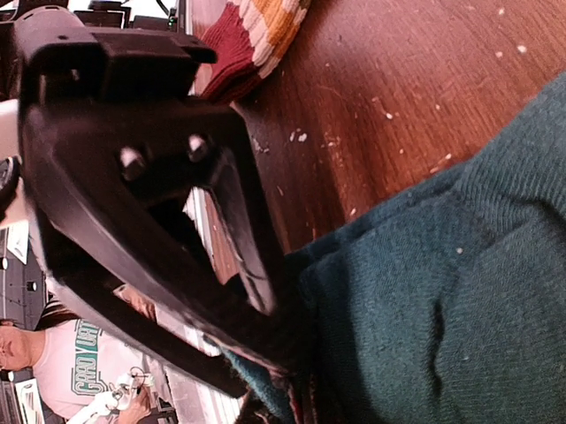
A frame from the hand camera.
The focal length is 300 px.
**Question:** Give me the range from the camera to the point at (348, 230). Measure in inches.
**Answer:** 3.0in

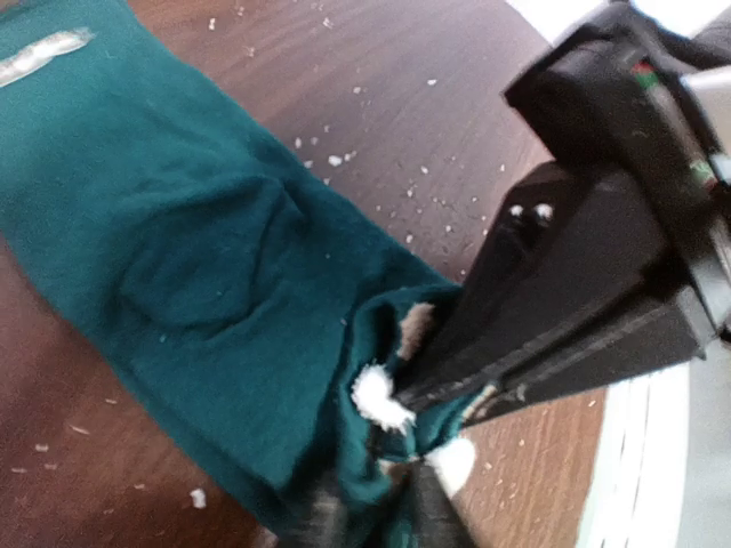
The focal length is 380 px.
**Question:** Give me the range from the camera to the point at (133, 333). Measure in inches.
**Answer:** 3.3in

